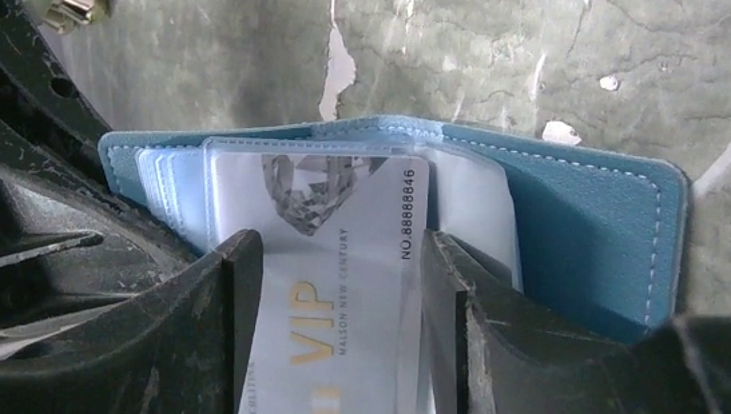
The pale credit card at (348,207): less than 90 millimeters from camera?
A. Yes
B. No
B.

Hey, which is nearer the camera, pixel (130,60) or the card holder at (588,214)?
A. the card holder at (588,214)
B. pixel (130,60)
A.

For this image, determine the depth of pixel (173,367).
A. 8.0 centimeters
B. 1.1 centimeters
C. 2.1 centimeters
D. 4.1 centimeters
A.

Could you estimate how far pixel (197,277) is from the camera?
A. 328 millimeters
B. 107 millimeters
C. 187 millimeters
B.

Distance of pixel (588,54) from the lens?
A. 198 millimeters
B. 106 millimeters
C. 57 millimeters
B.

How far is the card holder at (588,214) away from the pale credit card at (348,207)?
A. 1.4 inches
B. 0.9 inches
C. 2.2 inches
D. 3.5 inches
C.

